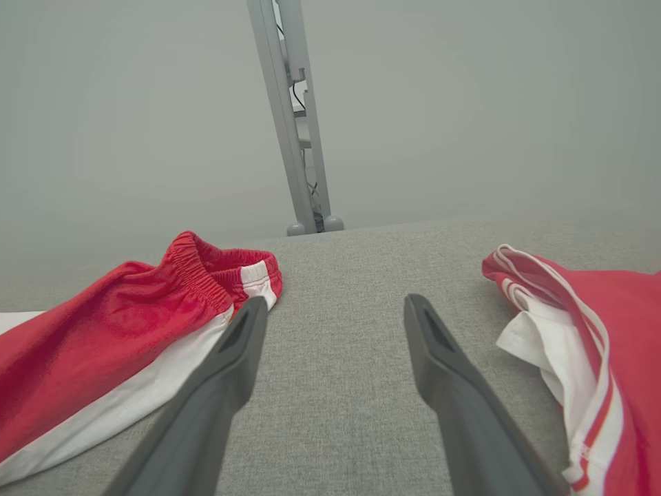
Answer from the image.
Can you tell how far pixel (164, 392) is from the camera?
approx. 0.201 meters
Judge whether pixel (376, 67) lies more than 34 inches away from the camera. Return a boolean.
false
